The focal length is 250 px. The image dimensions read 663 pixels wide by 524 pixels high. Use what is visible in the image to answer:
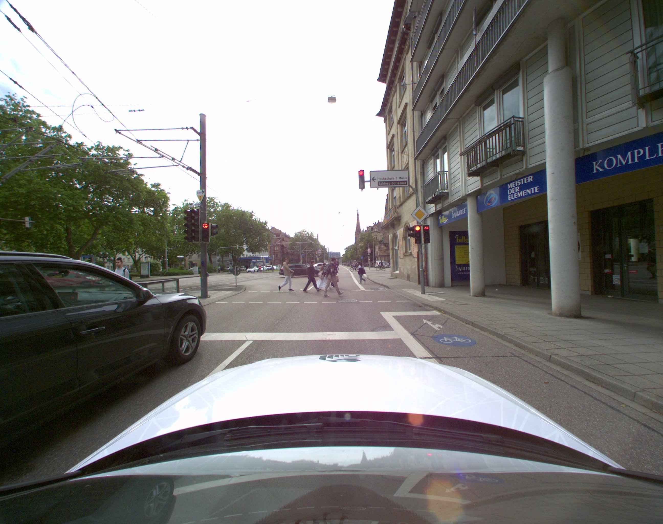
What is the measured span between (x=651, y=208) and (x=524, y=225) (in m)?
5.25

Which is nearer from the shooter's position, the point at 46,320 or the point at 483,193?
the point at 46,320

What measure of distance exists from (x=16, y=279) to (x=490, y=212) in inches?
628

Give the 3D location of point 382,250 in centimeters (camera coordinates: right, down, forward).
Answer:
(1355, -299, 7306)

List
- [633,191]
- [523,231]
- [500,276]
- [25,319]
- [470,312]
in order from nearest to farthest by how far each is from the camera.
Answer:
[25,319], [470,312], [633,191], [523,231], [500,276]

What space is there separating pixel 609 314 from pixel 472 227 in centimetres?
469

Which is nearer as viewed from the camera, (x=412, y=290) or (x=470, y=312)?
(x=470, y=312)

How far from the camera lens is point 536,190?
22.9 feet

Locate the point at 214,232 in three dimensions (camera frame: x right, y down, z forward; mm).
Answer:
(-5330, -1189, 10882)

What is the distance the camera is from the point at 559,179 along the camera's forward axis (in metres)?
5.84

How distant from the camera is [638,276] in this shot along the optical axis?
9968 mm

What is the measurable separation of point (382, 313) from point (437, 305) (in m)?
2.02

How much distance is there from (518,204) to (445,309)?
8.78 meters

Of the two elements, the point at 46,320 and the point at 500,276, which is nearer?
the point at 46,320

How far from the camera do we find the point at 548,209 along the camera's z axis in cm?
605

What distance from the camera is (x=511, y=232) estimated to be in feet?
42.0

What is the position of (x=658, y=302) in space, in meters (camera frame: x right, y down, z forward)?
(9.04, 1.16, 6.95)

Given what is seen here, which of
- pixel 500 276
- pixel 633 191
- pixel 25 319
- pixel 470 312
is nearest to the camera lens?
pixel 25 319

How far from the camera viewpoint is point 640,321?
5114 mm

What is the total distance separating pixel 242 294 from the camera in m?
11.9

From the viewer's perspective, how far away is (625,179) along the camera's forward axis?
7.66m

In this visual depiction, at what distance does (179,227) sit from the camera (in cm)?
7117

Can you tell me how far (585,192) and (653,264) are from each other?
319cm
